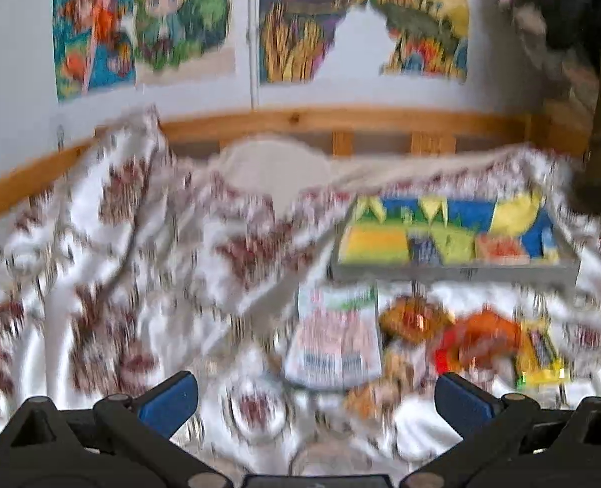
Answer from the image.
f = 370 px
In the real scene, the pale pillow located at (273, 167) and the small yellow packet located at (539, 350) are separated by 595 mm, point to point.
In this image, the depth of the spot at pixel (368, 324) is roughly 365 mm.
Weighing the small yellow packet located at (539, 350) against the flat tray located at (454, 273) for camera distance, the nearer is the small yellow packet.
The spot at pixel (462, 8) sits 749 mm from the camera.
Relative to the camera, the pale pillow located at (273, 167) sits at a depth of 758 mm.
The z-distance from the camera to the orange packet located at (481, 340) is 332 mm.
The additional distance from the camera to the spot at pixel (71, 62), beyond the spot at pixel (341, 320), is 380 mm.
